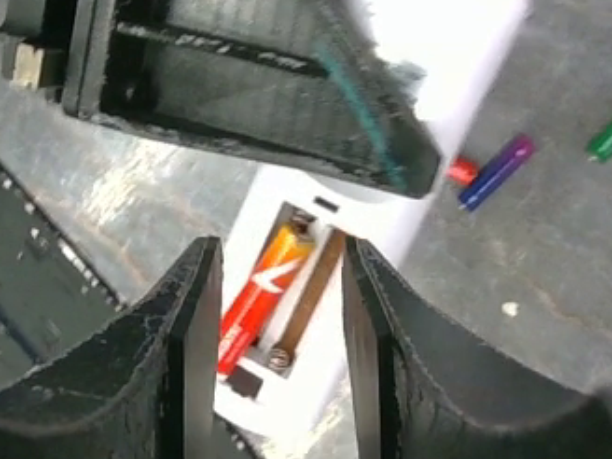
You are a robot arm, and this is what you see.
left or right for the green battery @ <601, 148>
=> Right.
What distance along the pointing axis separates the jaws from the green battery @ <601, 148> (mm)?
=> Roughly 133 mm.
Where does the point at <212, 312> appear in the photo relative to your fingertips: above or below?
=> Below.
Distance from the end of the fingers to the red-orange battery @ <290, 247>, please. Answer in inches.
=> roughly 1.5 in
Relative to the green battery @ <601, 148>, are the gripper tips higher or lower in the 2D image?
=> Lower.
